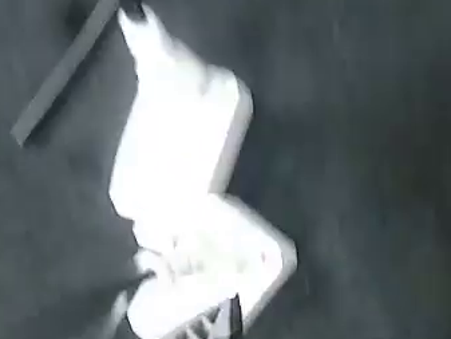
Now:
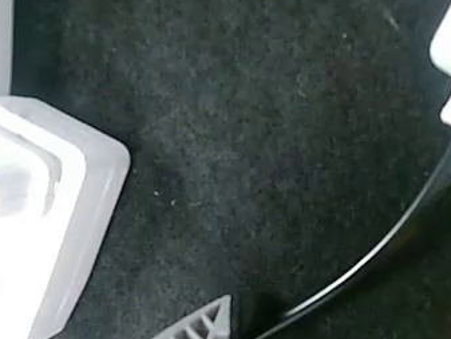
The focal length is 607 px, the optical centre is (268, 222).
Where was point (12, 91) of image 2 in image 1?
[227, 190]
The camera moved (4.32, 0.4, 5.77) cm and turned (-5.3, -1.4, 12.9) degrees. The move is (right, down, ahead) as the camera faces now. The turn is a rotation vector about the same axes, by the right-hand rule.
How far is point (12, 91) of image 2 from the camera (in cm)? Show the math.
Same point in image 1: (227, 190)
Lens distortion: small
Corrected for the turn = (227, 190) rotated by (5.3, 1.4, -12.9) degrees = (229, 142)
Disparity in x = 229 - 12 = 217 px
Pixels from centre = 229 - 268 = -39 px
Depth = (focal length * move right - pixels from centre * move ahead) / disparity = (607 * 4.32 - (-39) * 5.77) / 217 = (2622.24 - (-225.03)) / 217 = 2847.27 / 217 = 13.1 cm
